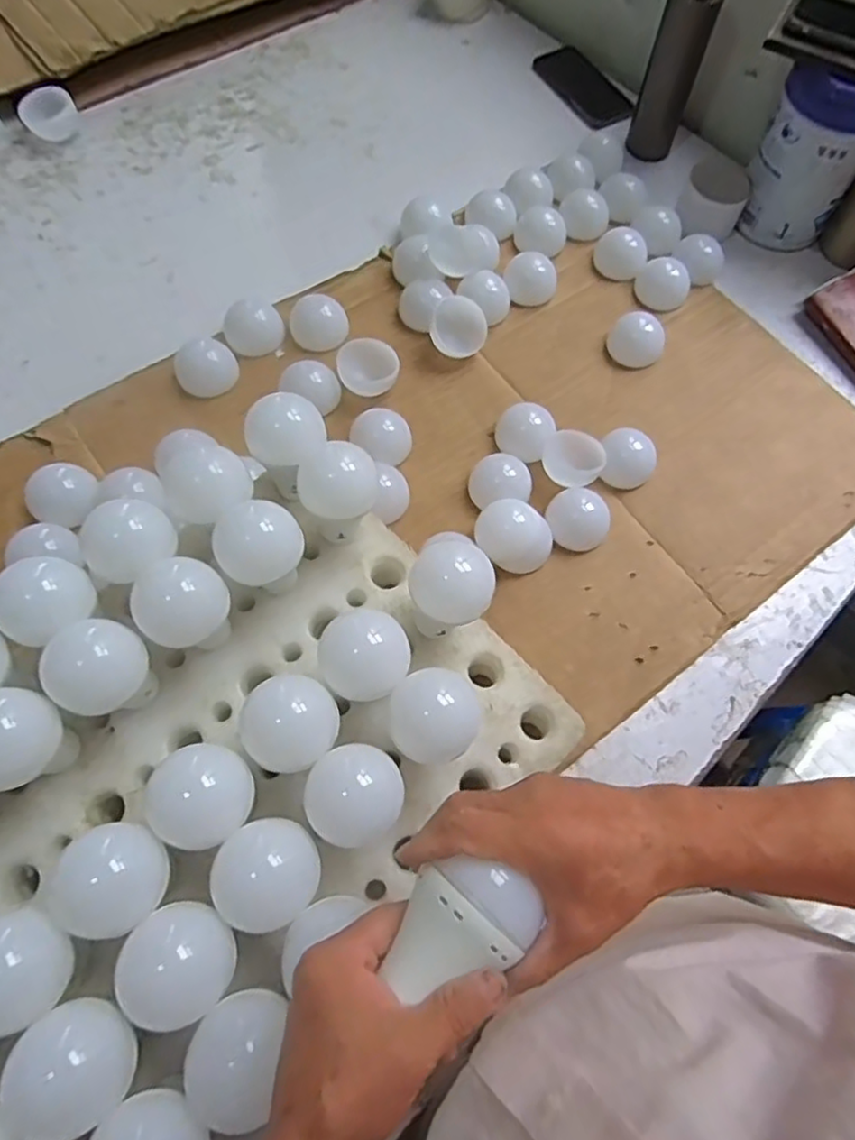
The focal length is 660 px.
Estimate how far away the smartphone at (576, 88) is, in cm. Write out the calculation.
Edges: (546, 53), (616, 123)
Actual span across the line of sight ~ 14.5 cm
Apparent span = sqrt((616 - 546)**2 + (123 - 53)**2) = 99 px
Distance = focal length * actual span / apparent span = 660 * 14.5 / 99 = 96.7 cm
